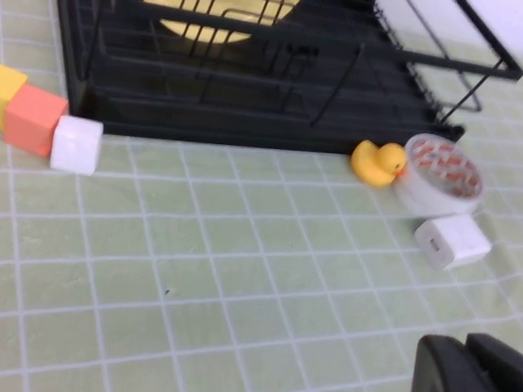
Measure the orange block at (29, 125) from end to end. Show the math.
Physical size ~ 4.7 cm
Opposite edges: (21, 147), (44, 91)
Size in pixels = sqrt((44 - 21)**2 + (147 - 91)**2) = 61 px
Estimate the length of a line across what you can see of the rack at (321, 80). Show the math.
Physical size ~ 42.8 cm
Opposite edges: (66, 76), (520, 76)
Size in pixels = 520 - 66 = 454 px
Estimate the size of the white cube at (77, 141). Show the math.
Physical size ~ 4.2 cm
Opposite edges: (71, 171), (82, 118)
Size in pixels = sqrt((82 - 71)**2 + (171 - 118)**2) = 54 px
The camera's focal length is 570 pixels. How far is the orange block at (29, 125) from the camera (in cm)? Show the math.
Distance = focal length * physical size / size in pixels = 570 * 4.7 / 61 = 43.9 cm
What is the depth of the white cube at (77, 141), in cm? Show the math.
Distance = focal length * physical size / size in pixels = 570 * 4.2 / 54 = 44.3 cm
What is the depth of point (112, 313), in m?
0.394
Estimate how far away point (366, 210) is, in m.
0.557
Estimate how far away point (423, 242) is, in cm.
54.9
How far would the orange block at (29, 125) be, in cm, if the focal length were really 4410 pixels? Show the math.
Distance = focal length * physical size / size in pixels = 4410 * 4.7 / 61 = 339.8 cm
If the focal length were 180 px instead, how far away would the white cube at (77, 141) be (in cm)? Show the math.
Distance = focal length * physical size / size in pixels = 180 * 4.2 / 54 = 14.0 cm
